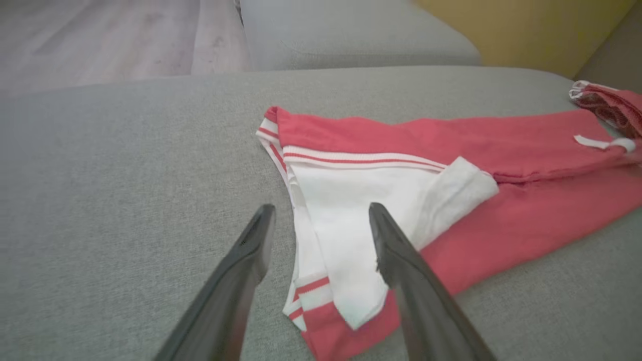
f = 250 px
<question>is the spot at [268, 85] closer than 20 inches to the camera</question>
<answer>Yes</answer>
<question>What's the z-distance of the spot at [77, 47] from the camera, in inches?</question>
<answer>42.9 inches</answer>
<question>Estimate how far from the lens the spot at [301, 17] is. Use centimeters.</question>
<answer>56.0 centimeters</answer>
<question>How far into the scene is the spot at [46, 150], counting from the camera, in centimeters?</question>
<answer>20.2 centimeters</answer>
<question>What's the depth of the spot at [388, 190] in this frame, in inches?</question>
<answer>6.8 inches</answer>
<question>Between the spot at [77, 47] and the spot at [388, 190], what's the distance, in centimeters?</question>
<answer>165.8 centimeters</answer>
